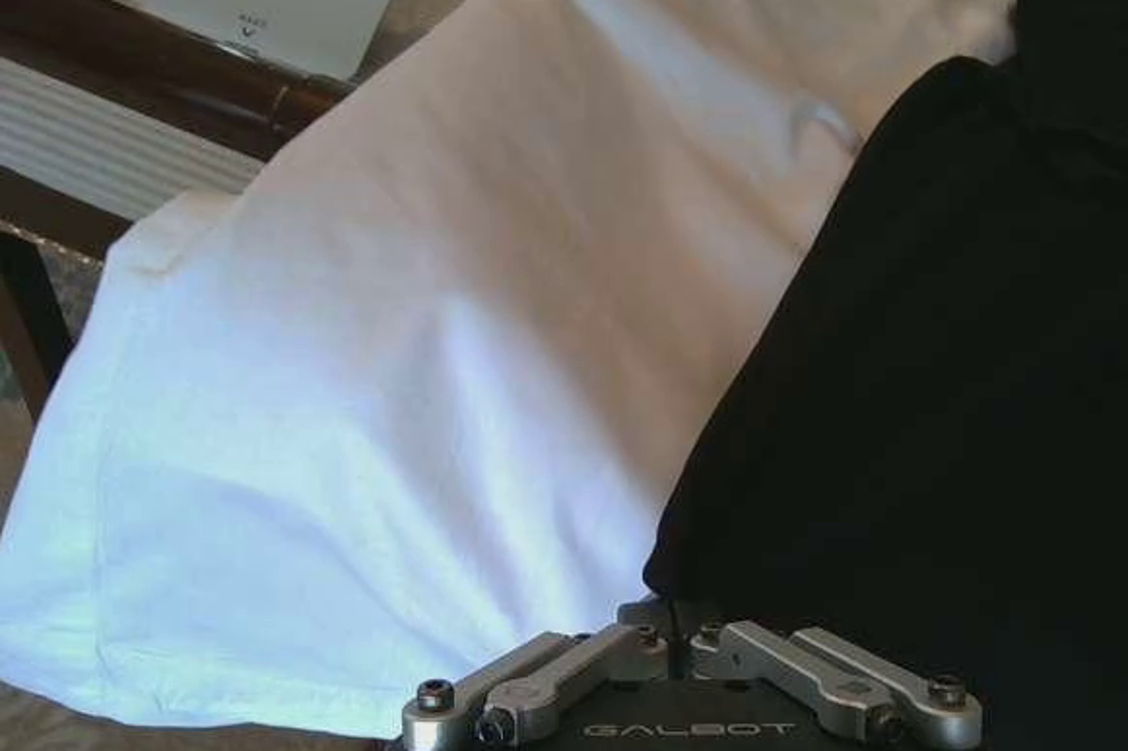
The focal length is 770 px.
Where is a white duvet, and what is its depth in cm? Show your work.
Position in the image: (430, 392)
Edge pixels: (271, 163), (691, 442)
Size in the image = √((691 - 271)² + (442 - 163)²) = 504 px
Actual size ≈ 16.9 cm
Distance = focal length · actual size / size in the image = 770 · 16.9 / 504 = 25.8 cm
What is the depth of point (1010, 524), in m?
0.27
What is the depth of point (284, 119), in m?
0.38
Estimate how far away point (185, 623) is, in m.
0.26
